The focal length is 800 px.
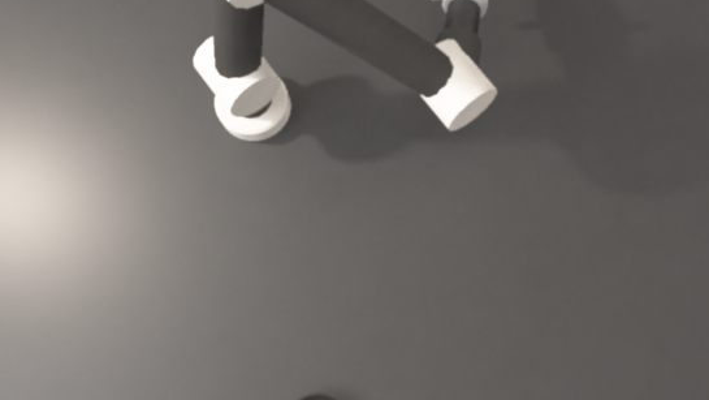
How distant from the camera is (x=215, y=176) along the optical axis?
1.146 m

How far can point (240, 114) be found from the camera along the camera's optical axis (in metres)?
1.053

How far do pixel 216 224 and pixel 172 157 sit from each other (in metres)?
0.120

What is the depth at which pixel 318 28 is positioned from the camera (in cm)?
88.5

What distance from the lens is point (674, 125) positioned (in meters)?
1.116

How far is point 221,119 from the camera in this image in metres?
1.133

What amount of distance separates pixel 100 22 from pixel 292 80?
0.984ft

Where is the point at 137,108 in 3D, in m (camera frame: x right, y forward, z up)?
(-0.309, 1.182, 0.131)

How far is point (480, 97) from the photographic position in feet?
3.122

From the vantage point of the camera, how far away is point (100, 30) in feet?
4.001

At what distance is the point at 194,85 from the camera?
1.186m

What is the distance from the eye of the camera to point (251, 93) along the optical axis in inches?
40.36

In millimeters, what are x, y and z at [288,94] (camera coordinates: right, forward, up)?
(-94, 1153, 150)

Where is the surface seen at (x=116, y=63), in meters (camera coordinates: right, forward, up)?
(-0.345, 1.204, 0.200)
